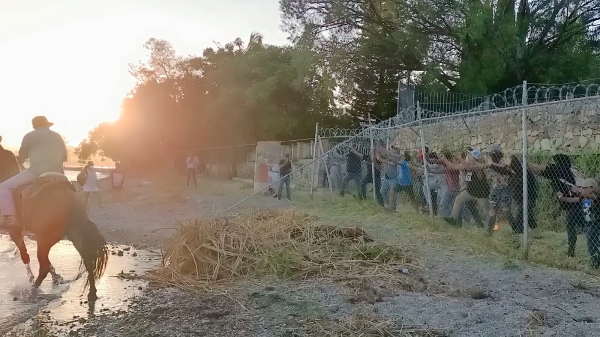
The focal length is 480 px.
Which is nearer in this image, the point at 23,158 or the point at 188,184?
the point at 23,158

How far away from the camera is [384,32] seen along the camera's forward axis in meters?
18.6

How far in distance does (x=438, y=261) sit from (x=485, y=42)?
10.9m

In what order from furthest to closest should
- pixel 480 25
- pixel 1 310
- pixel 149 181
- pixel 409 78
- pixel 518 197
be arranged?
pixel 149 181 → pixel 409 78 → pixel 480 25 → pixel 518 197 → pixel 1 310

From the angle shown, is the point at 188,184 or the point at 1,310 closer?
the point at 1,310

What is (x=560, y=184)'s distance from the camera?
6566mm

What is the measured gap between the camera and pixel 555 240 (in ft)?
24.7

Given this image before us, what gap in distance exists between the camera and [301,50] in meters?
19.1

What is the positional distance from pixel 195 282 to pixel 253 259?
2.61 ft

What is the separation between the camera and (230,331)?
407 centimetres

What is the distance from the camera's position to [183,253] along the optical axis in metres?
6.01

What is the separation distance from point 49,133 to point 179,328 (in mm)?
3196

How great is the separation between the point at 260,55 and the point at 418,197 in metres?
18.8

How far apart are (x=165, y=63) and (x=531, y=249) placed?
3190 cm

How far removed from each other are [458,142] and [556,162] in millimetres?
6168

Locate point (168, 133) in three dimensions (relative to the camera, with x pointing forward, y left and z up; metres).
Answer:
(34.16, 9.44, 2.49)

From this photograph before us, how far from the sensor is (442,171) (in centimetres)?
934

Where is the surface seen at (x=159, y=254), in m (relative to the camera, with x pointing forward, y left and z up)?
(7.70, 2.28, -1.39)

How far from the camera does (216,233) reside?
630 centimetres

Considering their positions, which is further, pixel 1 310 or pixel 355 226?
pixel 355 226

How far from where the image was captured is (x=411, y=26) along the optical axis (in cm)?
1673

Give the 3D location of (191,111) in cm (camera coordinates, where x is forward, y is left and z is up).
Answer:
(3284, 746, 393)

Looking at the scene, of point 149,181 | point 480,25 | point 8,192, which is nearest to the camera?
point 8,192
